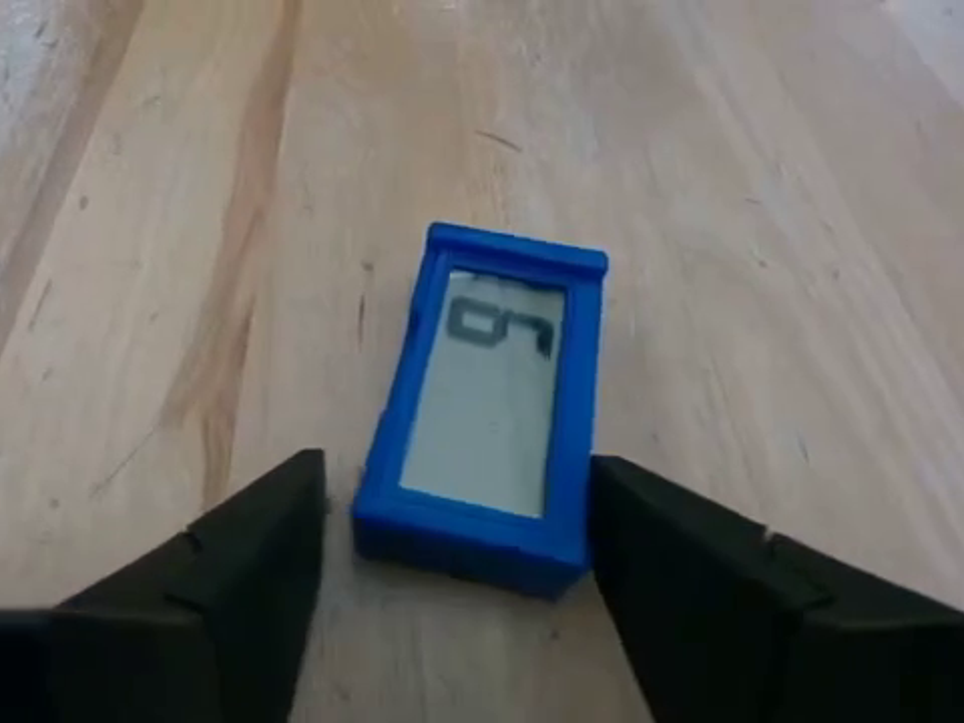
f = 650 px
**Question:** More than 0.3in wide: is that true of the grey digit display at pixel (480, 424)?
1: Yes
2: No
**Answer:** 1

